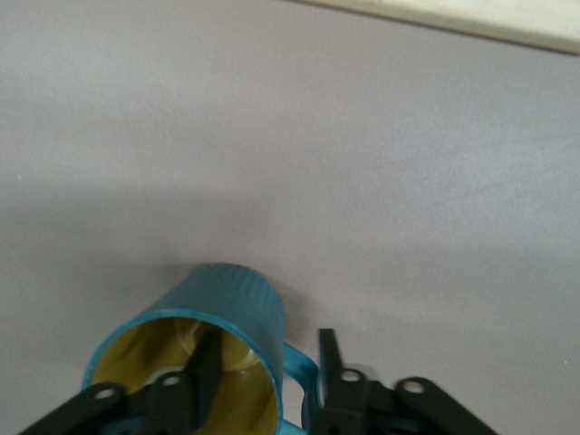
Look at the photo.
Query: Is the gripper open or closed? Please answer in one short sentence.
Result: The gripper is open.
Query: Does the small cylindrical cup at [222, 297] lie on the left-hand or right-hand side of the gripper?
Result: Left.
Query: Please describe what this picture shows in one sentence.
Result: A blue mug with a yellow interior lies on its side on a plain greyish surface beside the black fingers of a gripper, with the edge of a pale object visible at the top right.
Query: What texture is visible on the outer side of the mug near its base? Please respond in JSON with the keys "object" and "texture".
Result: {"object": "mug", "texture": "ridged"}
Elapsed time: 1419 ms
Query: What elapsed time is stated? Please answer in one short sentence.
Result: The stated elapsed time is 1419 ms.
